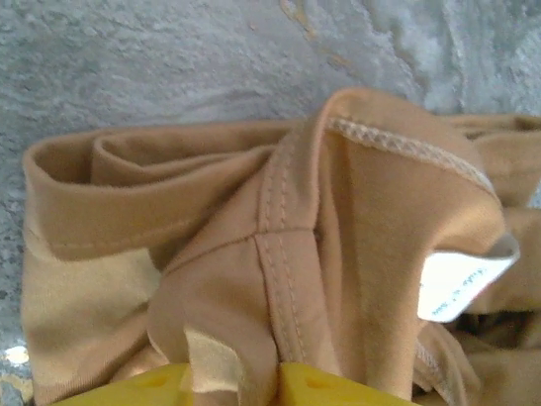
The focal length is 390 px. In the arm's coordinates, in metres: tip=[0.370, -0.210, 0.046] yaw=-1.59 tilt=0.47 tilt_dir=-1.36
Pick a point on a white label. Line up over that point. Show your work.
White label: pixel (454, 277)
Going straight down, the gripper lands at: (234, 384)
Gap right in the picture ≈ 0.051 m
Gap up in the picture ≈ 0.024 m
Picture right, in the arm's axes = (cos(yaw), sin(yaw)) = (cos(-1.59), sin(-1.59)) = (-0.019, -1.000)
Picture up, in the arm's axes = (-sin(yaw), cos(yaw)) = (1.000, -0.019)
Move = gap right × picture right + gap up × picture up = 0.051 × (-0.019, -1.000) + 0.024 × (1.000, -0.019) = (0.023, -0.051) m
Goal = tip + move = (0.370, -0.210) + (0.023, -0.051) = (0.393, -0.261) m
Distance to move = √(0.023² + (-0.051)²) = 0.056 m
Lined up before moving (within 0.02 m)? 0.056 ≥ 0.02, so no
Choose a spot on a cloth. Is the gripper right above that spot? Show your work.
Cloth: pixel (234, 250)
Going straight down, the gripper lands at: (234, 384)
Gap right in the picture ≈ 0.002 m
Gap up in the picture ≈ 0.033 m
Picture right, in the arm's axes = (cos(yaw), sin(yaw)) = (cos(-1.59), sin(-1.59)) = (-0.019, -1.000)
Picture up, in the arm's axes = (-sin(yaw), cos(yaw)) = (1.000, -0.019)
Move = gap right × picture right + gap up × picture up = 0.002 × (-0.019, -1.000) + 0.033 × (1.000, -0.019) = (0.033, -0.003) m
Goal = tip + move = (0.370, -0.210) + (0.033, -0.003) = (0.403, -0.213) m
Distance to move = √(0.033² + (-0.003)²) = 0.033 m
Lined up (within 0.02 m)? 0.033 ≥ 0.02, so no
